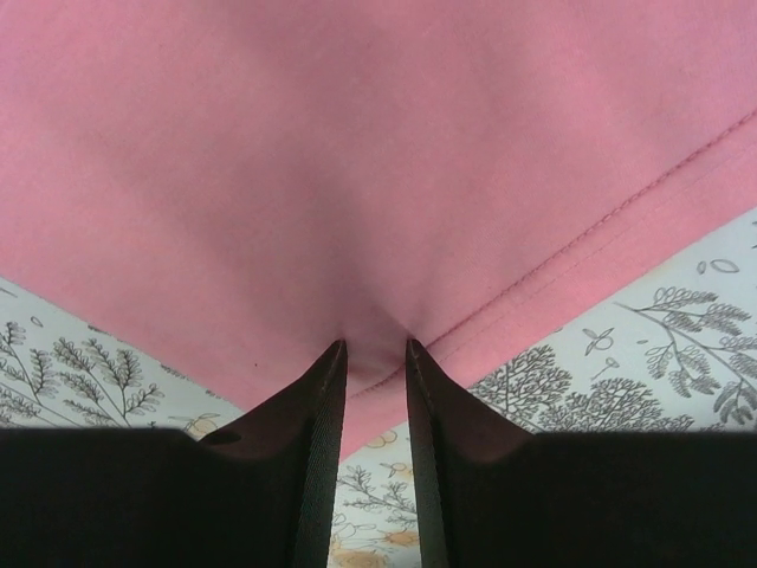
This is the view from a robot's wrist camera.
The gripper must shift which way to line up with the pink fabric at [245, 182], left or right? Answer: The answer is left.
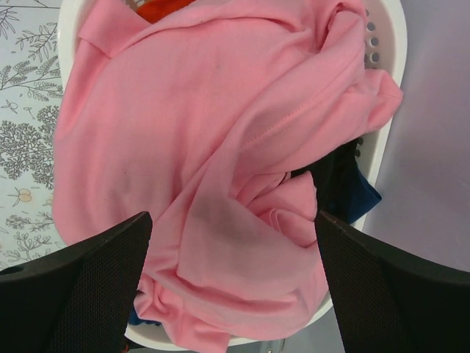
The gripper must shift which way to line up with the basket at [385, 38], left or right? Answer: The answer is right.
